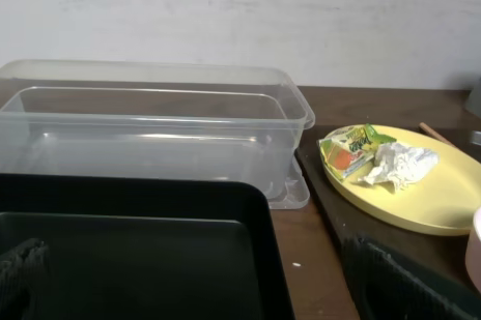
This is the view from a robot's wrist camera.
In which lateral direction, left or right, does the plate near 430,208 sit relative to the gripper? Answer: Right
depth of the plate Answer: 35 centimeters
Ignoring left-right and up-down, how far ahead of the fingers along the gripper's axis is the white scrap near 404,164? Answer: 25 centimeters
L/R offset to the white scrap near 404,164 from the tips? Answer: 23 centimeters to the right
